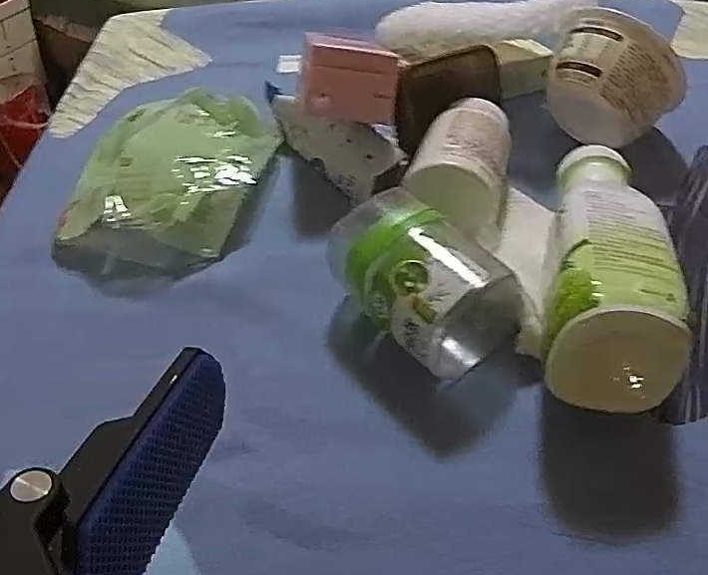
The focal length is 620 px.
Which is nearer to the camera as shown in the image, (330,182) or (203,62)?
(330,182)

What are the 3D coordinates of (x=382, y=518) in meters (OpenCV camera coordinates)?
(0.008, 0.085, 0.215)

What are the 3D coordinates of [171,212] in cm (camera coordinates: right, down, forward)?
(-9.3, -3.5, 29.9)

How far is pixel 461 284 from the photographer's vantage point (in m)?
0.23

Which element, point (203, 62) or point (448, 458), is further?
point (203, 62)

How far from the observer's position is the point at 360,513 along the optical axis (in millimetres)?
217

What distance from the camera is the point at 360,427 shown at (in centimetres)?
24.4

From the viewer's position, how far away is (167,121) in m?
0.36

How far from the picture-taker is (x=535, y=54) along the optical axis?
400 mm

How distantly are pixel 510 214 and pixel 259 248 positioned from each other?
0.435 feet

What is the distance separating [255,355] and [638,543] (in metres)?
0.17

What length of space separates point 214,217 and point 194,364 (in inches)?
8.32

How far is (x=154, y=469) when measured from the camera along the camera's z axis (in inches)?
3.63

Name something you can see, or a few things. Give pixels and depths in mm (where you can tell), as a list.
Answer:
- blue-covered desk (372, 529): 212 mm
- green wrapper (163, 180): 310 mm
- clear plastic bottle (422, 280)
- green label (611, 290): 194 mm

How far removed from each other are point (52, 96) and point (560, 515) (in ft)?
7.14

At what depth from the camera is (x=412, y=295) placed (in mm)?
234

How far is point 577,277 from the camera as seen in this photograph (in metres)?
0.21

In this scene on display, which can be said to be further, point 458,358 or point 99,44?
point 99,44
